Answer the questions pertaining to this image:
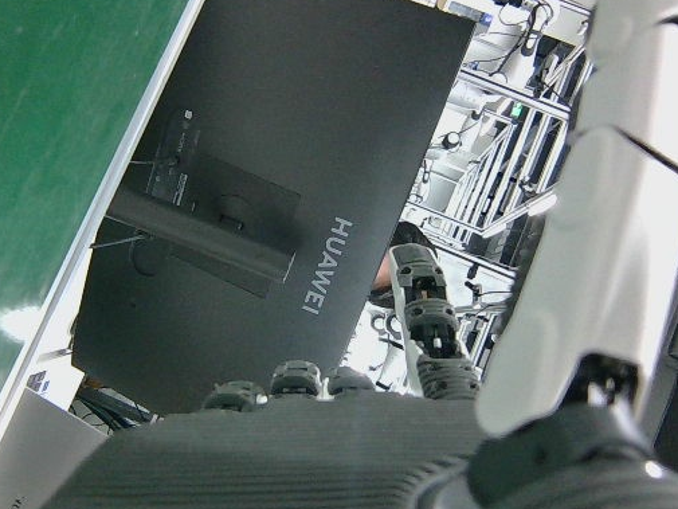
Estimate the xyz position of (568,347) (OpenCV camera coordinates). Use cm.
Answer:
(2.6, 1.1, 7.3)

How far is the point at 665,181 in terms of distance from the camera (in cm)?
7.5

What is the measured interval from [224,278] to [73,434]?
32.0 centimetres

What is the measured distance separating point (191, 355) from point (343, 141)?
305 mm

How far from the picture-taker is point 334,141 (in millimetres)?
611

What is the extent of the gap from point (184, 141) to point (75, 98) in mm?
454

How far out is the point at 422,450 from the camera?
87 mm

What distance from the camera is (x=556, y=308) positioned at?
2.96 inches

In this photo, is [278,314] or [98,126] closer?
[98,126]

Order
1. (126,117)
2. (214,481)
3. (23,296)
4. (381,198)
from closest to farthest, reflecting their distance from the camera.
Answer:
(214,481) < (23,296) < (126,117) < (381,198)

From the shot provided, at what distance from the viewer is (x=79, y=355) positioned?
77.1cm

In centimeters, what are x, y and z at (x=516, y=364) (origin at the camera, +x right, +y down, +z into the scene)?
(2.1, 1.3, 7.7)

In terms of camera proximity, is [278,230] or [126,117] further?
[278,230]

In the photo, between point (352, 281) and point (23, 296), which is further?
point (352, 281)

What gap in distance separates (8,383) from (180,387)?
0.491m

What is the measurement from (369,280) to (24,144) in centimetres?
46.0

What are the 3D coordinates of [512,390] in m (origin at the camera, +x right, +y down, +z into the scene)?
(0.021, 0.016, 0.076)

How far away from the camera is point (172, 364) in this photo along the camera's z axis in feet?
2.386

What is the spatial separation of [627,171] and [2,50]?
0.165 meters

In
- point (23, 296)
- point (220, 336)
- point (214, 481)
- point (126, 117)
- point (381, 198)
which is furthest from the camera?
point (220, 336)

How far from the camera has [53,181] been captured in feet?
0.736

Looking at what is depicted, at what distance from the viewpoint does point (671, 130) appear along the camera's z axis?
0.251 feet

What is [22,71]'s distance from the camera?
0.180 metres
